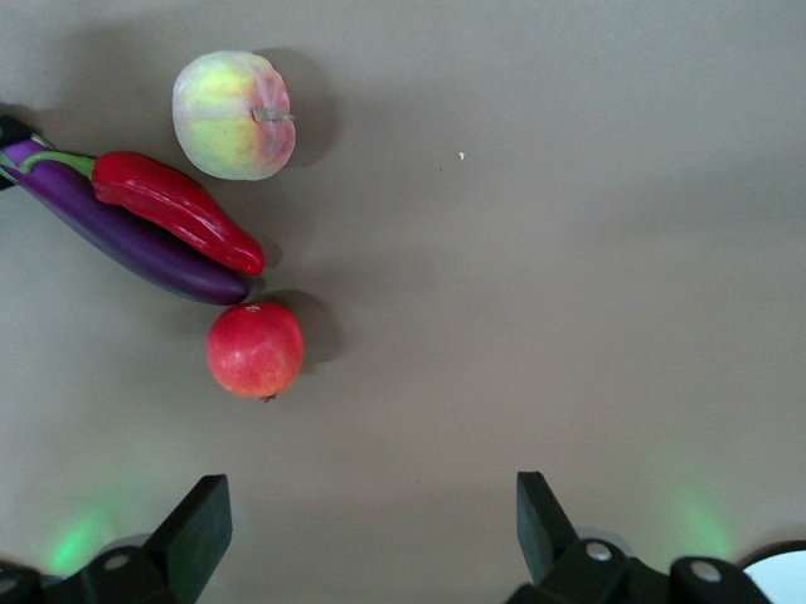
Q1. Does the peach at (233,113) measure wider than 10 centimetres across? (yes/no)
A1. no

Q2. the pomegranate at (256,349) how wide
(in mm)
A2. about 77 millimetres

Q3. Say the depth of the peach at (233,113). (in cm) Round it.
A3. about 28 centimetres

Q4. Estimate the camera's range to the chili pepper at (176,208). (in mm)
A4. about 350 millimetres

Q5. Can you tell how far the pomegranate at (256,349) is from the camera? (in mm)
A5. about 380 millimetres

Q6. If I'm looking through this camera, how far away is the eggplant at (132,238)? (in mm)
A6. about 348 millimetres

